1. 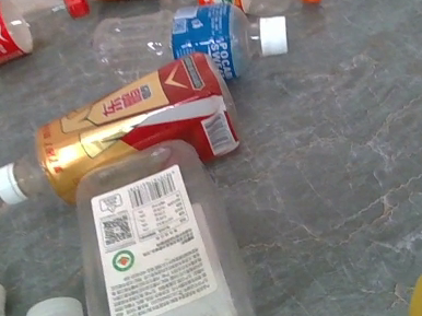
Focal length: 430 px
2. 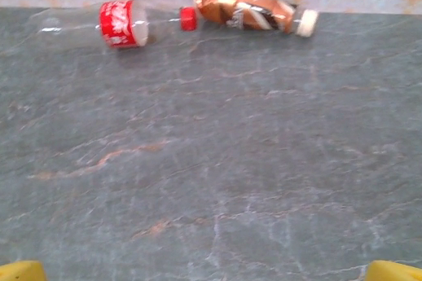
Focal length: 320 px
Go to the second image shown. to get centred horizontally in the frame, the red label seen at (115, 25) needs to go right.
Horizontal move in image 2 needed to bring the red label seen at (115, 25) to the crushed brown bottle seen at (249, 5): right.
